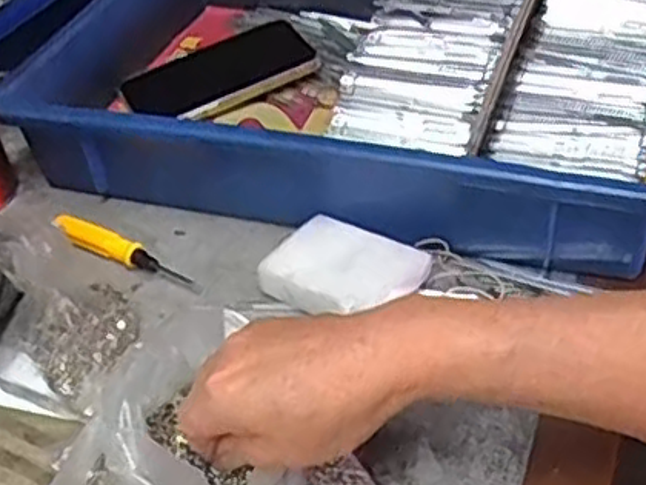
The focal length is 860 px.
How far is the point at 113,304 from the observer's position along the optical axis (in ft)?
1.58

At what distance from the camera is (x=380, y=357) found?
0.34m

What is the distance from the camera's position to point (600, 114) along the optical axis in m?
0.52

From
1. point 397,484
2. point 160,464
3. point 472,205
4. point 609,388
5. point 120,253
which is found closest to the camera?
point 609,388

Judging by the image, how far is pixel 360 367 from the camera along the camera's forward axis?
341 mm

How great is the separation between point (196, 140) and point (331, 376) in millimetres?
219

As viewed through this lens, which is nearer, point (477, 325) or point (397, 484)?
point (477, 325)

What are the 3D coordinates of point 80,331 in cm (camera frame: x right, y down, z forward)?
(-13.0, 4.8, 46.5)

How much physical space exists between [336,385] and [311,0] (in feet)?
1.61

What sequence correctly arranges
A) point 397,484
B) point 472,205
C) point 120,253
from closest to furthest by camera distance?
point 397,484 → point 472,205 → point 120,253

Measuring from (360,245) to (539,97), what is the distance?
0.516 feet

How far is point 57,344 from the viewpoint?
1.523 ft

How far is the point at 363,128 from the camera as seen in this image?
0.56 m

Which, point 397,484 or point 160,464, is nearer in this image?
point 160,464

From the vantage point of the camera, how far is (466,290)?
49.4 cm

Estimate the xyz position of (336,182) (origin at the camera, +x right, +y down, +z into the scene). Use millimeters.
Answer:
(8, -35, 504)

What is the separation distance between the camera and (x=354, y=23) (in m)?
0.70

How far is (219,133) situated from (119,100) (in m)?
0.18

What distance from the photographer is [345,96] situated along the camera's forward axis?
1.874 feet

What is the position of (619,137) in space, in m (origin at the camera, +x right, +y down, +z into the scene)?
(0.175, -0.062, 0.501)

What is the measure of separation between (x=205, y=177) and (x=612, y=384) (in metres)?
0.30

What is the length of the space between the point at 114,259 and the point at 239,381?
0.692 ft

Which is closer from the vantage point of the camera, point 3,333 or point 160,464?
point 160,464
